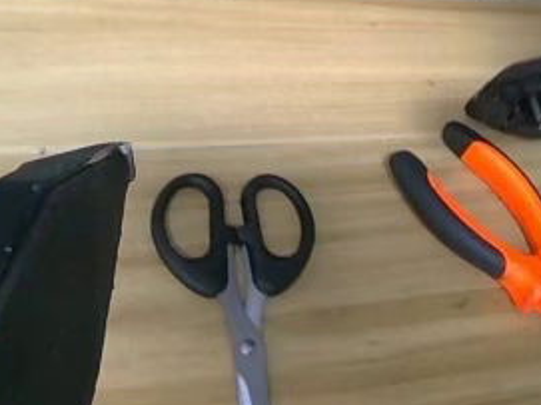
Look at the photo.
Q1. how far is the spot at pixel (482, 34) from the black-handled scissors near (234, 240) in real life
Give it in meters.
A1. ~0.211 m

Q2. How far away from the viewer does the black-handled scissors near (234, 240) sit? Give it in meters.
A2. The depth is 0.341 m.

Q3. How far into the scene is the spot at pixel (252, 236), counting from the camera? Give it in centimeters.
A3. It's 34.1 cm away.

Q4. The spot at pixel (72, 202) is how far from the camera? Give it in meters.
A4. I'd estimate 0.086 m.

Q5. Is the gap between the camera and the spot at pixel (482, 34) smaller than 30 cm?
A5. No

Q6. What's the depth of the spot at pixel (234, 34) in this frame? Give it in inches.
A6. The camera is 16.4 in from the spot at pixel (234, 34).

